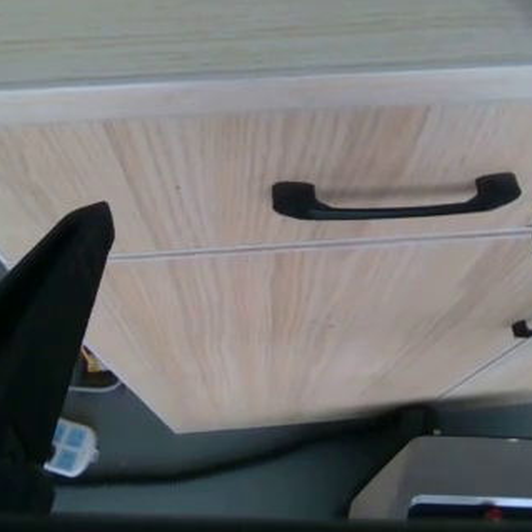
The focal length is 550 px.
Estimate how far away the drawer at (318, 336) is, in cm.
48.8
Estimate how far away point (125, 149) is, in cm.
22.4
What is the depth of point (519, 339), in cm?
55.6
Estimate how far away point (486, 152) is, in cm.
24.8
